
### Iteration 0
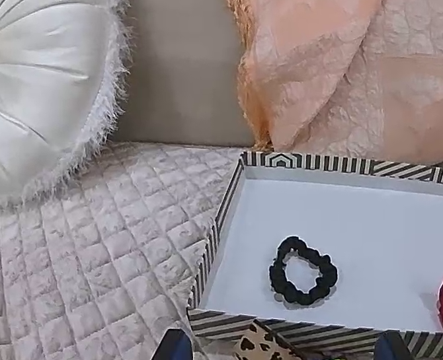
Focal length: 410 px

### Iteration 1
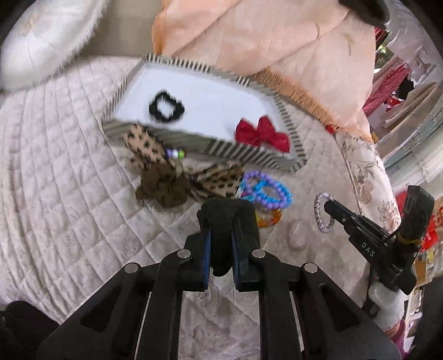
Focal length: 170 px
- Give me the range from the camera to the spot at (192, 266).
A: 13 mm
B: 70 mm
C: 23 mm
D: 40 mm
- B
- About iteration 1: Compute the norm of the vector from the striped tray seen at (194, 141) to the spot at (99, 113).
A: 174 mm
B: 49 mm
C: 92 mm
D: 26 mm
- A
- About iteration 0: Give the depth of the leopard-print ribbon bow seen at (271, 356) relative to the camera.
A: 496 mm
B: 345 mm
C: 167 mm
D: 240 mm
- D
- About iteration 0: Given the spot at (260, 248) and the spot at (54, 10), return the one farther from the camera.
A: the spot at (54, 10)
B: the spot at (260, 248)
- A
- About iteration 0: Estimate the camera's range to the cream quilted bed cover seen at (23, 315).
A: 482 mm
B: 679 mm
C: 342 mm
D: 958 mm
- C
